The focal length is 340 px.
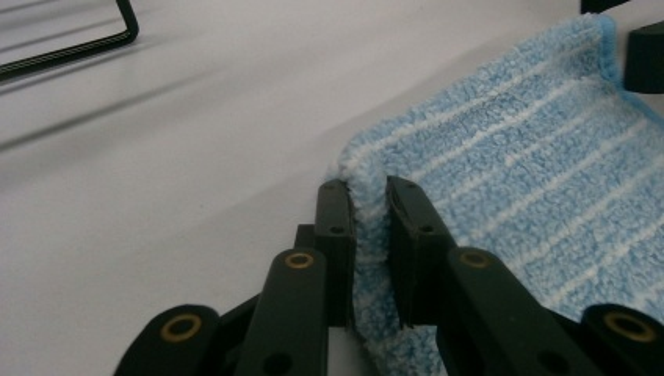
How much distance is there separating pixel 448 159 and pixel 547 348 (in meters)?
0.068

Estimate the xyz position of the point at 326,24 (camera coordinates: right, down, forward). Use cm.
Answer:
(-0.2, -7.5, 15.5)

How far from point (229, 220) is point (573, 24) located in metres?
0.150

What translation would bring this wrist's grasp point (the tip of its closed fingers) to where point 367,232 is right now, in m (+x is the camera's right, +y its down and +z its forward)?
(-0.001, 0.005, -0.022)

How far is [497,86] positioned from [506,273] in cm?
8.7

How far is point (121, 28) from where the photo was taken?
13.3 centimetres

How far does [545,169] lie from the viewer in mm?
109

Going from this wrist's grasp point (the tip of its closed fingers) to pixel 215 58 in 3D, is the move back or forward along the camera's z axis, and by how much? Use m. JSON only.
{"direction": "forward", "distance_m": 0.023}

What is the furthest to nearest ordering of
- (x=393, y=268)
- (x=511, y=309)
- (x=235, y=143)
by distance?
(x=235, y=143), (x=393, y=268), (x=511, y=309)

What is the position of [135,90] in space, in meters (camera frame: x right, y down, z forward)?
(-0.071, -0.035, 0.123)

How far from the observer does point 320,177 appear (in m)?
0.121

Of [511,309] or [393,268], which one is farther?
[393,268]

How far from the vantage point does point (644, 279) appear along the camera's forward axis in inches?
3.81

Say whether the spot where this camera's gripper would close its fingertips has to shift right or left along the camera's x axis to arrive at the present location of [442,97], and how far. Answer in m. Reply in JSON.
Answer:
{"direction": "right", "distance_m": 0.029}

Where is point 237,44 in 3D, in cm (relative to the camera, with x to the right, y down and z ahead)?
(-3.9, -5.9, 14.0)

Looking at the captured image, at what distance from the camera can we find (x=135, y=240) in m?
0.101

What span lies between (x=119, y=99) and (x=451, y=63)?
141mm

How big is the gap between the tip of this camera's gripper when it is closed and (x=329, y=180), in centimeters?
1.4

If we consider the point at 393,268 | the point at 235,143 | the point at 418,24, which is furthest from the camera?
the point at 418,24

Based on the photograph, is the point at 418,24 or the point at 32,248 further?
the point at 418,24

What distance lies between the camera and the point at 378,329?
0.083 meters

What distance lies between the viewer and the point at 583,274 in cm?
9.5

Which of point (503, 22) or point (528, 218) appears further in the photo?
point (503, 22)

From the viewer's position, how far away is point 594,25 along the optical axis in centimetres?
13.0

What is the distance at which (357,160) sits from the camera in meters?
0.099

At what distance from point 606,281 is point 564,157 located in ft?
0.135

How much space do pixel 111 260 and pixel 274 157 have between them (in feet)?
0.194
